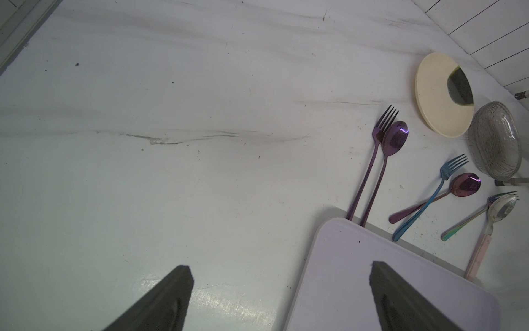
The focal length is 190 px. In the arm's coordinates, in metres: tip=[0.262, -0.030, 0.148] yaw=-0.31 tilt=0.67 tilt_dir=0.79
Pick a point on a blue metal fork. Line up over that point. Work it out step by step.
Blue metal fork: at (450, 167)
Spot straight below the gripper: (230, 223)
Offset right in the image ≈ 0.408 m
Offset up in the image ≈ 0.072 m
Image right, in the arm's axes = (cos(yaw), sin(yaw)) = (cos(-0.31), sin(-0.31)) = (0.952, -0.305)
Image up, in the arm's axes = (-sin(yaw), cos(yaw)) = (0.305, 0.952)
Move = offset right * image right + offset up * image up = 0.408 * (0.952, -0.305) + 0.072 * (0.305, 0.952) = (0.410, -0.056) m
New position = tip + move = (0.262, -0.030) + (0.410, -0.056) = (0.672, -0.086) m
Length of the move = sqrt(0.410^2 + (-0.056)^2) = 0.414 m
Lined up before the move (within 0.02 m)? 0.414 >= 0.02, so no
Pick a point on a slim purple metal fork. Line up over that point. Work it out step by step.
Slim purple metal fork: at (386, 120)
Spot straight below the gripper: (230, 223)
Offset right in the image ≈ 0.255 m
Offset up in the image ≈ 0.142 m
Image right, in the arm's axes = (cos(yaw), sin(yaw)) = (cos(-0.31), sin(-0.31)) = (0.952, -0.305)
Image up, in the arm's axes = (-sin(yaw), cos(yaw)) = (0.305, 0.952)
Move = offset right * image right + offset up * image up = 0.255 * (0.952, -0.305) + 0.142 * (0.305, 0.952) = (0.286, 0.057) m
New position = tip + move = (0.262, -0.030) + (0.286, 0.057) = (0.548, 0.027) m
Length of the move = sqrt(0.286^2 + 0.057^2) = 0.292 m
Lined up before the move (within 0.02 m)? 0.292 >= 0.02, so no
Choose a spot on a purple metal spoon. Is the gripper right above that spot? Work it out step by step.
Purple metal spoon: at (395, 136)
Spot straight below the gripper: (230, 223)
Offset right in the image ≈ 0.254 m
Offset up in the image ≈ 0.113 m
Image right, in the arm's axes = (cos(yaw), sin(yaw)) = (cos(-0.31), sin(-0.31)) = (0.952, -0.305)
Image up, in the arm's axes = (-sin(yaw), cos(yaw)) = (0.305, 0.952)
Move = offset right * image right + offset up * image up = 0.254 * (0.952, -0.305) + 0.113 * (0.305, 0.952) = (0.276, 0.030) m
New position = tip + move = (0.262, -0.030) + (0.276, 0.030) = (0.538, 0.000) m
Length of the move = sqrt(0.276^2 + 0.030^2) = 0.278 m
Lined up (within 0.02 m)? 0.278 >= 0.02, so no
